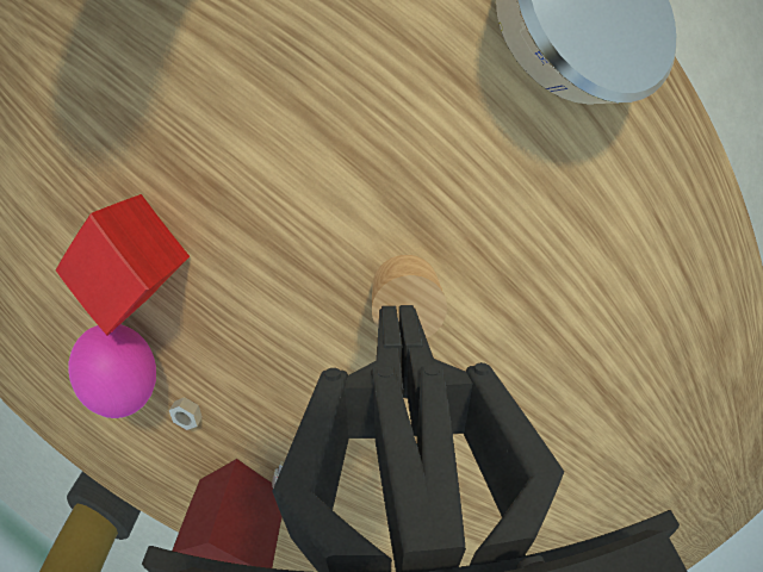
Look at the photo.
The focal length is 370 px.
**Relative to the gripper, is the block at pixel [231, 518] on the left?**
yes

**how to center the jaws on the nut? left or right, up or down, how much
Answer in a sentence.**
The planar move that aligns the end effector with the nut is 13.2 cm left and 8.1 cm down.

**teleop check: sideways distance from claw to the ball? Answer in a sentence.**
The side-to-side move that centers the gripper on the ball is 14.7 cm left.

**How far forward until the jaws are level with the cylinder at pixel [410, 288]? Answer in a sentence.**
The cylinder at pixel [410, 288] lies ahead of the gripper tips, along the gripper axis, by 1.2 cm.

